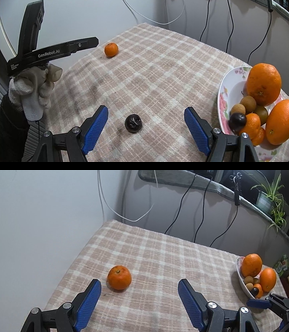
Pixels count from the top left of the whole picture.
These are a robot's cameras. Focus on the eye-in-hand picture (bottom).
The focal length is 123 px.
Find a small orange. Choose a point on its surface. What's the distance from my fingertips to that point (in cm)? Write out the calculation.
Where the fingertips would meet: pixel (139, 280), depth: about 13.1 cm
Small orange: pixel (119, 277), depth: about 17.9 cm
Forward = object depth - fingertip depth = 17.9 - 13.1 = 4.8 cm
Right of the fingertips: about -3.0 cm
Down from the fingertips: about 0.9 cm
Distance = sqrt(forward^2 + right^2 + down^2) = sqrt(4.8^2 + (-3.0)^2 + 0.9^2) = 5.7 cm
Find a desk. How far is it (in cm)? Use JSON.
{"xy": [162, 255], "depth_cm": 27.4}
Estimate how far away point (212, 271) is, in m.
0.26
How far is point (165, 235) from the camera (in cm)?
34.3
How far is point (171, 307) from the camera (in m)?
0.18
